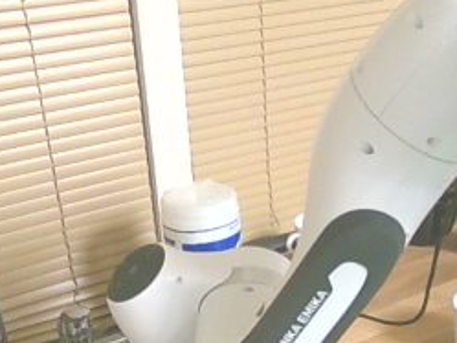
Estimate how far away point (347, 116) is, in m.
0.506
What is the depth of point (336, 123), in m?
0.517
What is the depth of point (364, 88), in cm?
49.6
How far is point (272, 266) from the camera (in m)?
0.676
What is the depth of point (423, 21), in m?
0.458
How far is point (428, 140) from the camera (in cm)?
48.2
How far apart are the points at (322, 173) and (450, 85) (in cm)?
11.1
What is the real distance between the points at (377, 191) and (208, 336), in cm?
21.2
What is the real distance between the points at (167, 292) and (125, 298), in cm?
3.9
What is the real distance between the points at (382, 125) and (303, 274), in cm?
11.8
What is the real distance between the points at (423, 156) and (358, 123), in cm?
4.9
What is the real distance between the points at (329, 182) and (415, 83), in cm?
9.2
